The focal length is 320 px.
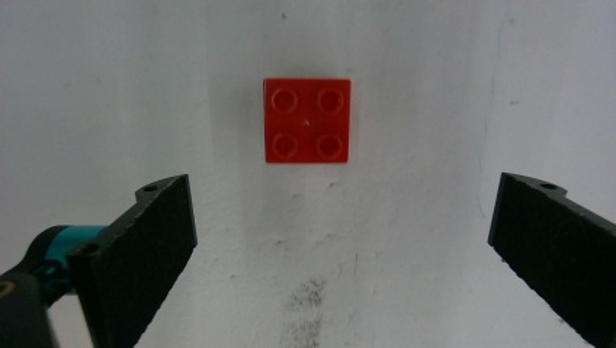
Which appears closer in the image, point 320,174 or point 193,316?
point 320,174

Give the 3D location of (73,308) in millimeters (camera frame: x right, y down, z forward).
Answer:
(-138, 80, 185)

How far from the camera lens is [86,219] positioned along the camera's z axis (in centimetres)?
16.9

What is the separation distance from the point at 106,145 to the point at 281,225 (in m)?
0.098

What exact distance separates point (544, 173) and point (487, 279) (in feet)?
0.226

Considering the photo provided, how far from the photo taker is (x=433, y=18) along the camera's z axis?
0.149 m

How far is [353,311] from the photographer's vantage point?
0.623 feet

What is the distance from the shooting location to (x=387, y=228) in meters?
0.176

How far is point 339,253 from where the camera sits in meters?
0.179

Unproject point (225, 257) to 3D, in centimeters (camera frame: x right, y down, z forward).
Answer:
(-4.6, 4.7, 17.8)

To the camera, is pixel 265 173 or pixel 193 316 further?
pixel 193 316

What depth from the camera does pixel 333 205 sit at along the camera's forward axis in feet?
0.562

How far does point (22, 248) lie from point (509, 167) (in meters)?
0.269

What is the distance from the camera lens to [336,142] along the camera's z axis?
5.65 inches

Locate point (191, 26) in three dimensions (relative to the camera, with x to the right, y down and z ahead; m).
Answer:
(-0.054, -0.068, 0.146)

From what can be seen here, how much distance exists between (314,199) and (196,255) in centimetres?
7.3

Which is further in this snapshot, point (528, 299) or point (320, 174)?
point (528, 299)

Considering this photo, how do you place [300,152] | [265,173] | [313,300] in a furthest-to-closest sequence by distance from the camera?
1. [313,300]
2. [265,173]
3. [300,152]

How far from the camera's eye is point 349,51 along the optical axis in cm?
15.1

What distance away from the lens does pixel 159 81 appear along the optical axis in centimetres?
15.2

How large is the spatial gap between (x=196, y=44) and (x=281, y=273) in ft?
0.421

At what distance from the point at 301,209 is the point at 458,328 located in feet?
0.417

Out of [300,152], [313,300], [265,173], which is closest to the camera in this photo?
[300,152]
